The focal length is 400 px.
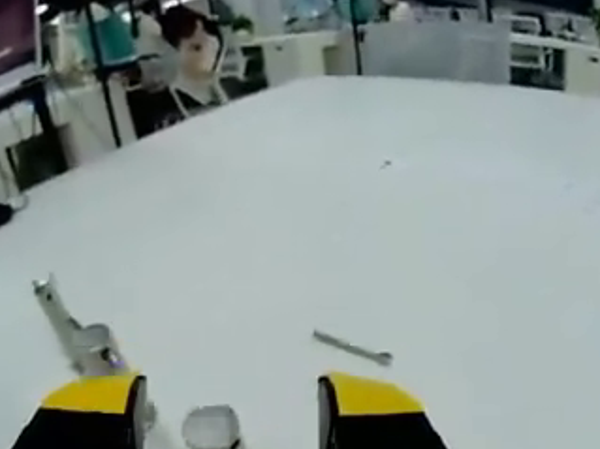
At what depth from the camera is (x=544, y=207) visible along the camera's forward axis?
1.116 ft

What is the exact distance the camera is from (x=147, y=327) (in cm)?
25.1

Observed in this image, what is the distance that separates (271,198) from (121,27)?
5.631 ft

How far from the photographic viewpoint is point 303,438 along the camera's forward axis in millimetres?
175

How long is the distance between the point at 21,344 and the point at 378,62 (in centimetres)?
108.1

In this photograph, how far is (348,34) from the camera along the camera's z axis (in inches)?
141.52

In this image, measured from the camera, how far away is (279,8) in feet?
17.648

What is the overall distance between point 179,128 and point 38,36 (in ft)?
1.095

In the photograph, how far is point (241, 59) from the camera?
139.37 inches

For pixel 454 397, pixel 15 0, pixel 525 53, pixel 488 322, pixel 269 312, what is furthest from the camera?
pixel 525 53

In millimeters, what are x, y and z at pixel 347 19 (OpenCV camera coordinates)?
(563, -2075, 3718)

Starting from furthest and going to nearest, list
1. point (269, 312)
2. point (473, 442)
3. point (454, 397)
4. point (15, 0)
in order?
point (15, 0)
point (269, 312)
point (454, 397)
point (473, 442)

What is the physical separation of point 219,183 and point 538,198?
1.190 feet

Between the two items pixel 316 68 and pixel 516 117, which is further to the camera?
pixel 316 68

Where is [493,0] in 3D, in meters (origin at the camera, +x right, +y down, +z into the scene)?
(2.410, -2.498, 3.748)

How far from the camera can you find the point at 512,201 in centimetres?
35.6

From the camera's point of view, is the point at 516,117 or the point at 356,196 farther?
the point at 516,117

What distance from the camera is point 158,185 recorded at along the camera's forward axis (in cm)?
48.6

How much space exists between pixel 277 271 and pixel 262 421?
0.434 ft

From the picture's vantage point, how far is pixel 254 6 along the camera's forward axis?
5.300 metres

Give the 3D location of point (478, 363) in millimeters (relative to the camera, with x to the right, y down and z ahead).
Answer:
(105, 78, 203)

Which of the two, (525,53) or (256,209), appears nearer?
(256,209)

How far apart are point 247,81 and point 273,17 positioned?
98.82 inches
